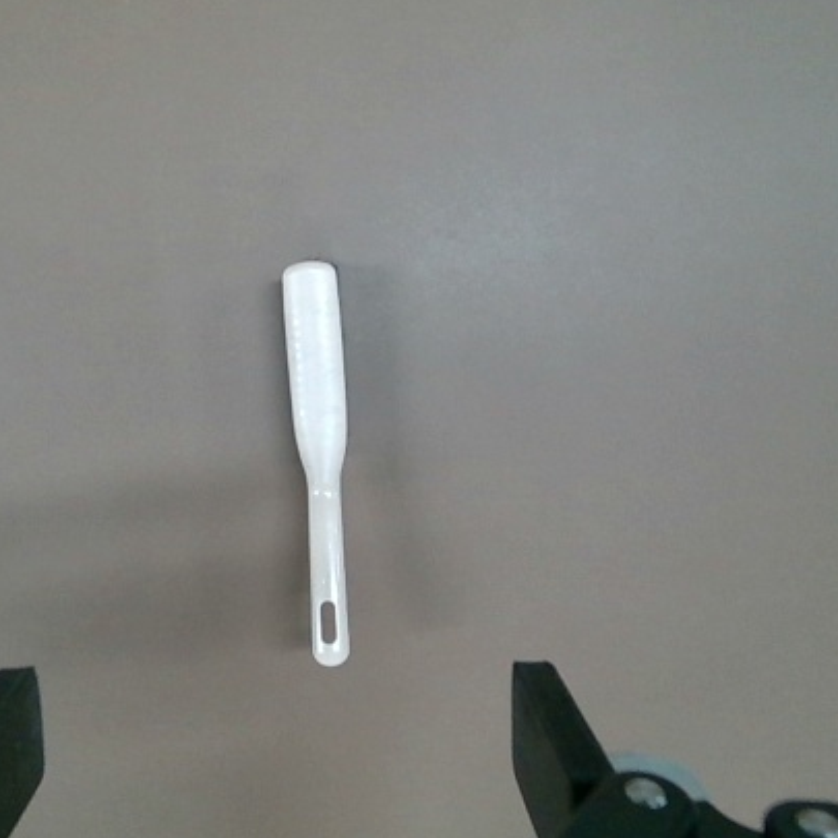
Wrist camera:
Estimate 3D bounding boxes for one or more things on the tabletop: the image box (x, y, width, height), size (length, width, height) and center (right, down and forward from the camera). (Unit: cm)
white plastic spatula: [283, 261, 67, 405], [27.4, 3.9, 7.8], [-7.0, 2.6, 57.1] cm

